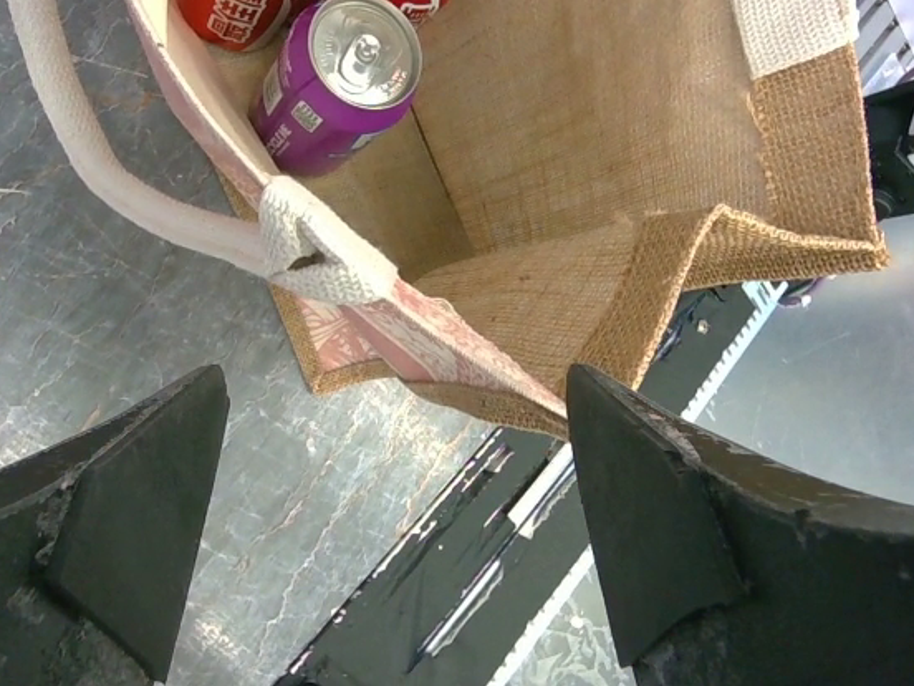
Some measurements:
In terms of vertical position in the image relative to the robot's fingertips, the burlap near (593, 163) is further up.
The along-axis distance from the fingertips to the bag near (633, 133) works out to 0.15 m.
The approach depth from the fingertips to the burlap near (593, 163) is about 0.17 m.
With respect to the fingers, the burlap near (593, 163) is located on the right.
